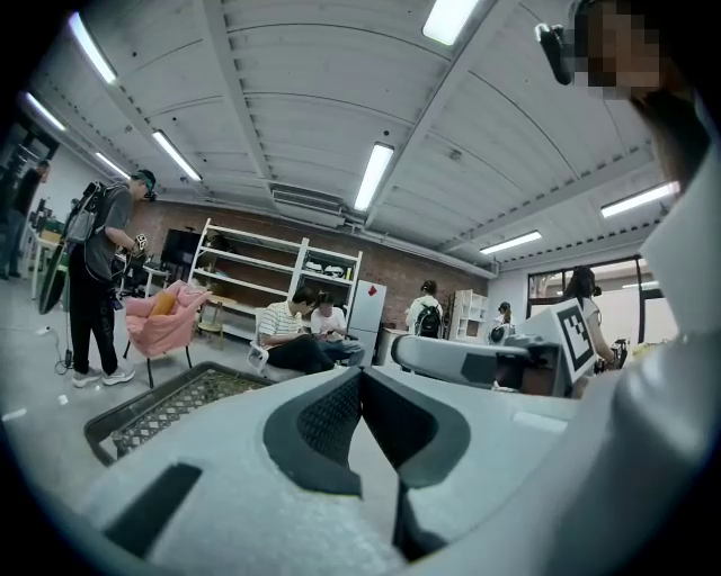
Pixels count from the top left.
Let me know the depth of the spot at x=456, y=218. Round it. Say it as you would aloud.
Nine feet.
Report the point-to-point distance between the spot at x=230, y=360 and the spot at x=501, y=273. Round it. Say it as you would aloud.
Twenty-one feet.
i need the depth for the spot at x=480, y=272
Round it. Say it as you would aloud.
Thirteen feet.
